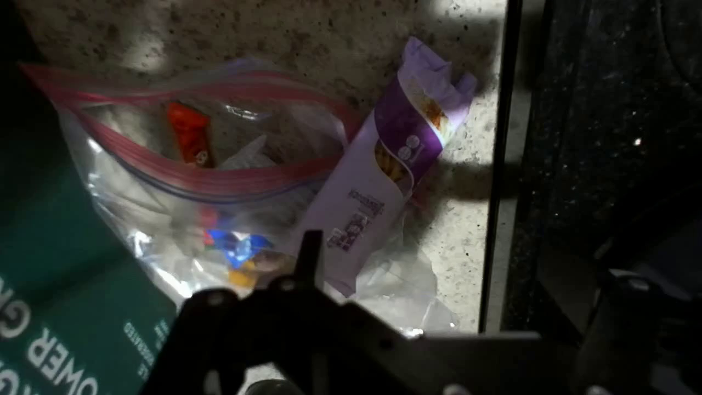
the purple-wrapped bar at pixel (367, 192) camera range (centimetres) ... 23.8
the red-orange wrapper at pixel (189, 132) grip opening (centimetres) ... 2.2
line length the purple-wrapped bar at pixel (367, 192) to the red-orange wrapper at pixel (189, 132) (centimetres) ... 12.9
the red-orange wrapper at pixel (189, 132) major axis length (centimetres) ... 4.0
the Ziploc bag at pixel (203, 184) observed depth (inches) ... 11.3
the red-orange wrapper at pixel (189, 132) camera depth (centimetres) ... 27.0
